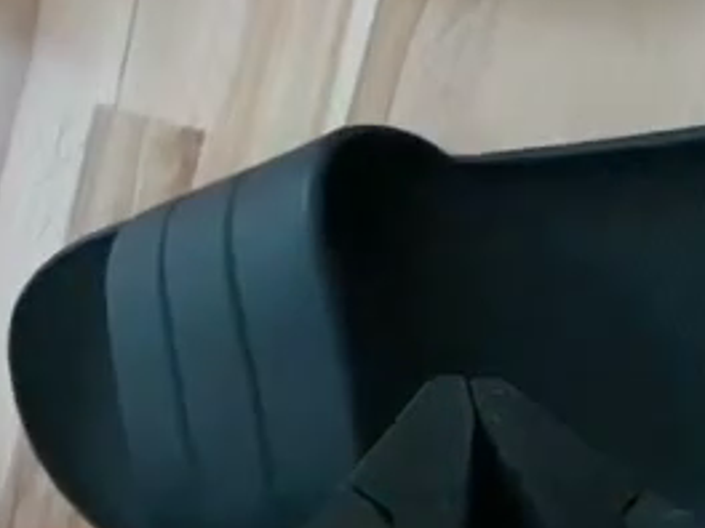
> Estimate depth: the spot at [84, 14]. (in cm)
Depth: 28.0 centimeters.
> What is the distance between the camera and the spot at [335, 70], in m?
0.238 meters.
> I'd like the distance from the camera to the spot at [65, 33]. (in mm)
I'd estimate 284 millimeters.
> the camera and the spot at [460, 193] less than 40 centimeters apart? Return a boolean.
true
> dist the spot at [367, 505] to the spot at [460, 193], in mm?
Estimated: 122 millimeters.
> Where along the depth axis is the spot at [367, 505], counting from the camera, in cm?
It's 7.0 centimeters away.
